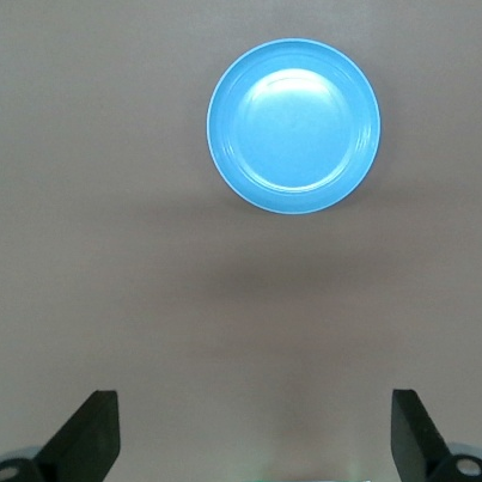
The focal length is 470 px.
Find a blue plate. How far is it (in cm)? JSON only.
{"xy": [292, 126], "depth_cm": 54.1}
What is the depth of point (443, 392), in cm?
64.2
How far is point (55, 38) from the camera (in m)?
0.520
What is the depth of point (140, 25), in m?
0.517
